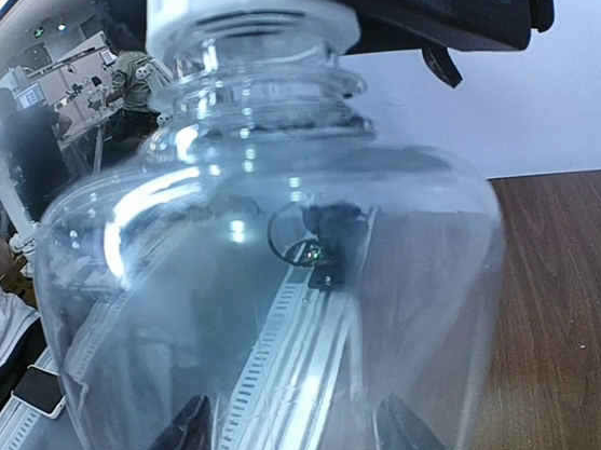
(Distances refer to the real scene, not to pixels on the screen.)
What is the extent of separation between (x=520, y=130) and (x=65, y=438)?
2.997 ft

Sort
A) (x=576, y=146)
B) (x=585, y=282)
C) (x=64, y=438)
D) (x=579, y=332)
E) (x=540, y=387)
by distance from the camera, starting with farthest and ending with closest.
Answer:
(x=576, y=146), (x=64, y=438), (x=585, y=282), (x=579, y=332), (x=540, y=387)

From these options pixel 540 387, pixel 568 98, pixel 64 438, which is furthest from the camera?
pixel 568 98

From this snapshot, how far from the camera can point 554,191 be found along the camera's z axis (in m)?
0.53

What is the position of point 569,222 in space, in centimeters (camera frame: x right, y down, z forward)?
(41.5, -0.1, 46.1)

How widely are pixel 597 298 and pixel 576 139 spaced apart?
13.97 inches

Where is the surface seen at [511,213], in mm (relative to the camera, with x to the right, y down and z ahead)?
(341, -18, 523)

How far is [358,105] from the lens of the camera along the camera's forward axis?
63.7 cm

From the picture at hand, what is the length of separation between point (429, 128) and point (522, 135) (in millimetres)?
181

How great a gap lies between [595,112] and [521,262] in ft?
1.18

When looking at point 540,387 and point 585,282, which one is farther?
point 585,282

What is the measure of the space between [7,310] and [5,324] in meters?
0.04

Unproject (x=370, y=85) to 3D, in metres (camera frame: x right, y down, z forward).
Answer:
(0.125, -0.246, 0.610)

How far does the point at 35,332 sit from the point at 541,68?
1.16 meters

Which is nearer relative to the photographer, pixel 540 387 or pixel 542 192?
pixel 540 387

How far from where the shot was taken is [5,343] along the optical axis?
1.979 feet

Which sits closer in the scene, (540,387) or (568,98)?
(540,387)

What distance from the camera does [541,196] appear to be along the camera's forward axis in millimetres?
529

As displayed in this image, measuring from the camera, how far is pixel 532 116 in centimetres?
55.2

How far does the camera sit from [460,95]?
574 millimetres

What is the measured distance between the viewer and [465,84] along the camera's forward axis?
56.0 cm

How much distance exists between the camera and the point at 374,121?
64.8 centimetres

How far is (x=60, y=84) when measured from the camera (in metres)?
2.68
